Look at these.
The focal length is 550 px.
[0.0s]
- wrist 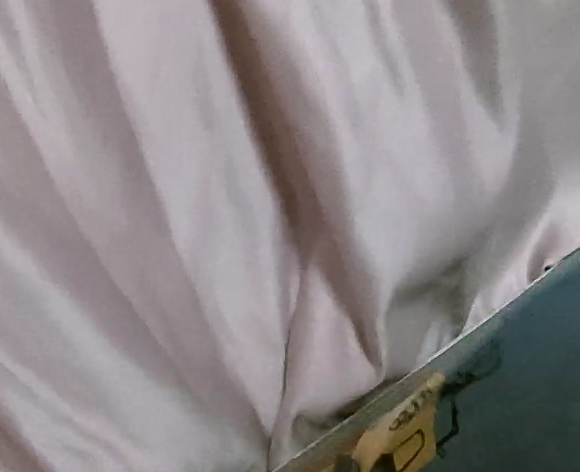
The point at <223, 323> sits 31 centimeters from the camera.
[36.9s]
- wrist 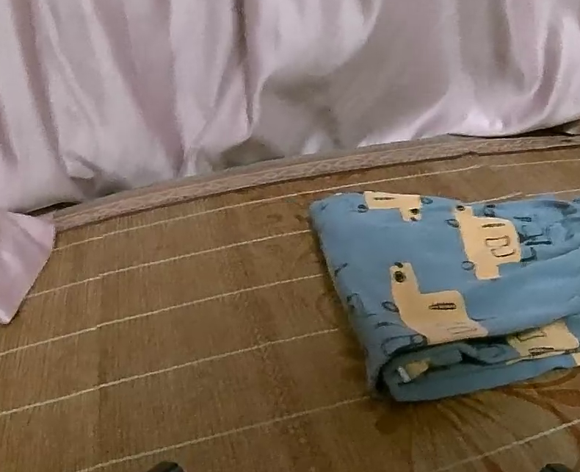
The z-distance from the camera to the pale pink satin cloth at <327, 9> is 46 centimeters.
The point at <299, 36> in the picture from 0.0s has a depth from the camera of 25 centimeters.
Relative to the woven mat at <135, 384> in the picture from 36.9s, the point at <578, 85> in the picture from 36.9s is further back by 23 centimeters.
